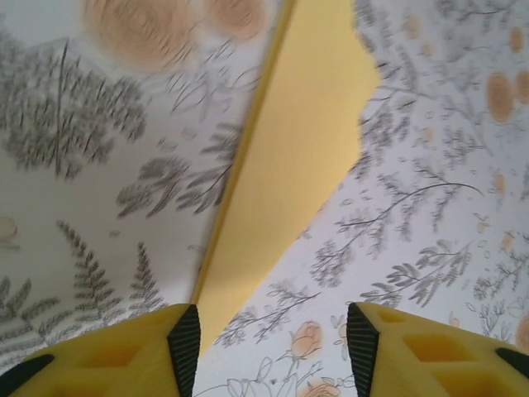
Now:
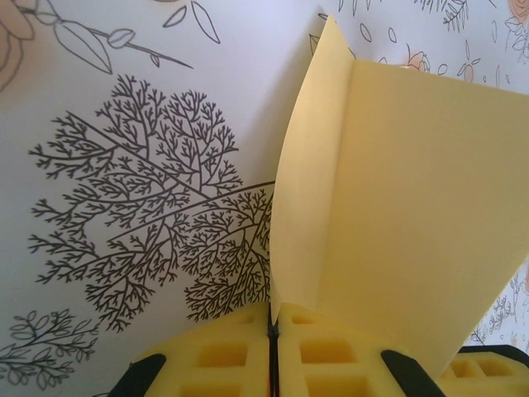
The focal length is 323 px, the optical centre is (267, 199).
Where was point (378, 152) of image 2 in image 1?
out of view
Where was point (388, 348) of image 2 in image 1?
on the gripper
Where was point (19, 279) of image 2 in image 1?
out of view
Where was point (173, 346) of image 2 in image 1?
on the gripper
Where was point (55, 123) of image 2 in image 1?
out of view
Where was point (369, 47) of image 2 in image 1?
out of view
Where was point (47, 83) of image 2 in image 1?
out of view
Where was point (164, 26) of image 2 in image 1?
out of view
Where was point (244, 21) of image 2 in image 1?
out of view
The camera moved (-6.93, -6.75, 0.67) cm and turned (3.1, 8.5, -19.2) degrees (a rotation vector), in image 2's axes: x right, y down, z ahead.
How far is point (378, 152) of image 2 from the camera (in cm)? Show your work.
In image 1: out of view, so can't triangulate
Estimated depth ≈ 10.4 cm
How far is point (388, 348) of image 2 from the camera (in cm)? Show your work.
In image 1: it moves with the camera, so can't triangulate
Estimated depth ≈ 6.4 cm
